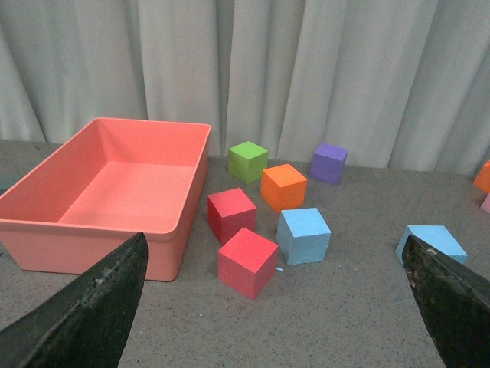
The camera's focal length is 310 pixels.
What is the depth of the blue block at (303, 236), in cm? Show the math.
Actual size ≈ 8.2 cm
Edge pixels: (301, 208), (306, 262)
Apparent size = √((306 − 301)² + (262 − 208)²) = 54 px
Depth = focal length × actual size / apparent size = 310 × 8.2 / 54 = 47.1 cm
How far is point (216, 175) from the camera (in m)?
0.664
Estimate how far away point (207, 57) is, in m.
0.618
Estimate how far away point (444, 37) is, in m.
0.576
